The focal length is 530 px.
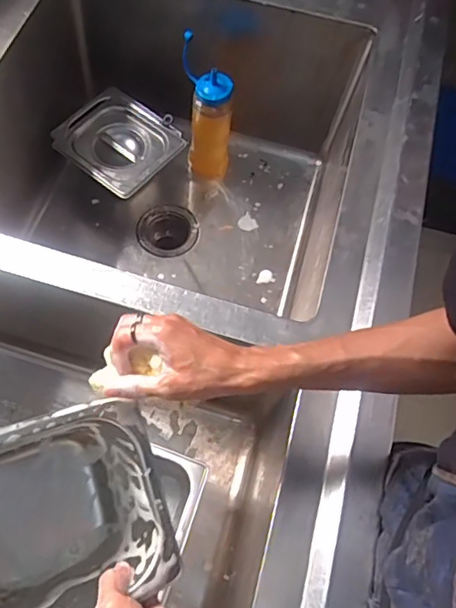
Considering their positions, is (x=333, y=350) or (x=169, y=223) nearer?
(x=333, y=350)

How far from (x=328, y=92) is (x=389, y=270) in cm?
45.8

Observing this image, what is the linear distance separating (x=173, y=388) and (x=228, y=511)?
1.379 ft

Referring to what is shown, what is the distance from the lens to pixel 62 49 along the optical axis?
93.2 cm

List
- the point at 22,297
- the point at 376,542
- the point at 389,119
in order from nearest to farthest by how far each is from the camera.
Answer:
the point at 376,542, the point at 389,119, the point at 22,297

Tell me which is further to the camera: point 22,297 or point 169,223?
point 169,223

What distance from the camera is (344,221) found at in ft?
2.088

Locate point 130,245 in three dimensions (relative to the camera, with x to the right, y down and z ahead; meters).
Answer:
(-0.180, -0.106, 0.944)

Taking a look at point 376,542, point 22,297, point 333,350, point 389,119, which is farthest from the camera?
point 22,297

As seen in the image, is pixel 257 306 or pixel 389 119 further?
pixel 257 306

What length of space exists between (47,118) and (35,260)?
0.516 m

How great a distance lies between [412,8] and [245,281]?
48.4 cm

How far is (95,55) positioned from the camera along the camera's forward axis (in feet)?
3.128

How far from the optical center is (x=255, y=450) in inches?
32.15

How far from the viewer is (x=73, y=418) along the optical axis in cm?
42.6

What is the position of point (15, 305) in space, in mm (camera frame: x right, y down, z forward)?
(-333, 3, 795)

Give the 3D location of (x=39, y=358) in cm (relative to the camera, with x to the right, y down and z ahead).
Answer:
(-30.5, 8.8, 82.8)

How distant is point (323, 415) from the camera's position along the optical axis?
1.785 ft

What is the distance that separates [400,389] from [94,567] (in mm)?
305

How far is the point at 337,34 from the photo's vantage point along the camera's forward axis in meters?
0.811

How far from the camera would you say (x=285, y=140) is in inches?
40.74

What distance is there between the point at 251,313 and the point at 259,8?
1.673 feet

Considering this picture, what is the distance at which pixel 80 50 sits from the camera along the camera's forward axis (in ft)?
3.083
